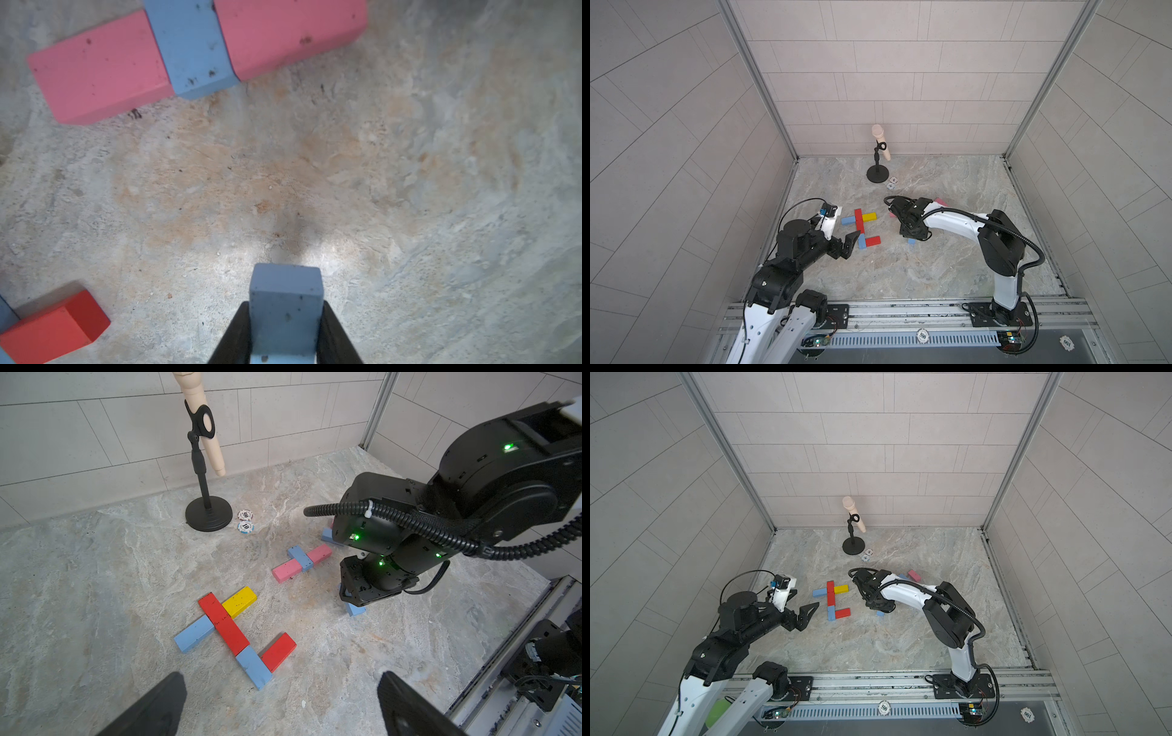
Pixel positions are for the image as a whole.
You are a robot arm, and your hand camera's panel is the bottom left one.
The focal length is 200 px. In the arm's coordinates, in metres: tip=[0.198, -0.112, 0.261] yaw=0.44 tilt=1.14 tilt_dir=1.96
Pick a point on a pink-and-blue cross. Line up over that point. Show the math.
Pink-and-blue cross: at (302, 561)
Where the gripper would land: (264, 716)
Error right in the picture: about 0.070 m
Error up in the picture: about 0.261 m
Picture right, in the arm's axes = (cos(yaw), sin(yaw)) = (cos(0.44), sin(0.44)) = (0.905, 0.426)
Picture up, in the arm's axes = (-sin(yaw), cos(yaw)) = (-0.426, 0.905)
Move = error right * picture right + error up * picture up = 0.070 * (0.905, 0.426) + 0.261 * (-0.426, 0.905) = (-0.048, 0.266) m
New position = tip + move = (0.198, -0.112) + (-0.048, 0.266) = (0.150, 0.154) m
Length of the move = sqrt((-0.048)^2 + 0.266^2) = 0.270 m
Lined up before moving (within 0.02 m)? 0.270 >= 0.02, so no
